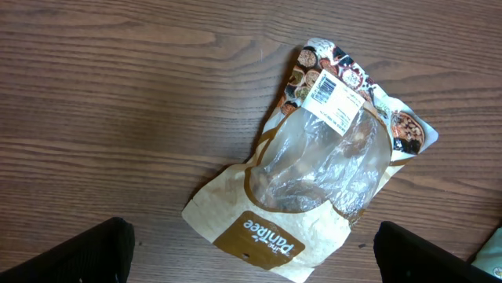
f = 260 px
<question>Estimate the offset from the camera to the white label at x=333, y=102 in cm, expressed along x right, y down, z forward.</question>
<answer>(6.9, -3.4, 21.6)</answer>
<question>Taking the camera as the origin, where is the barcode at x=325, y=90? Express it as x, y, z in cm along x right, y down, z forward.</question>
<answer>(6.2, -4.5, 21.7)</answer>
